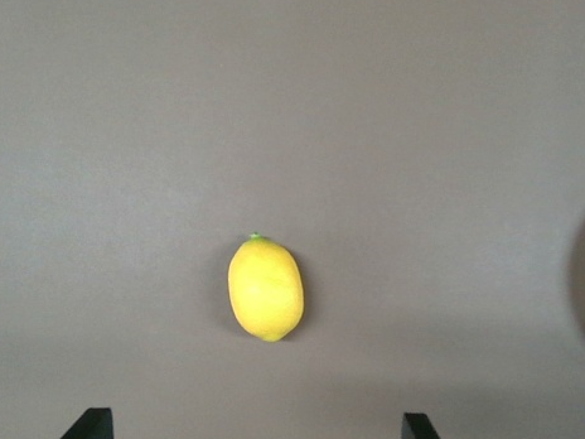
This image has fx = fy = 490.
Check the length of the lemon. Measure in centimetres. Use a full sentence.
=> The estimate for the length of the lemon is 8.6 centimeters.
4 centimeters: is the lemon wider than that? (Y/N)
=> Y
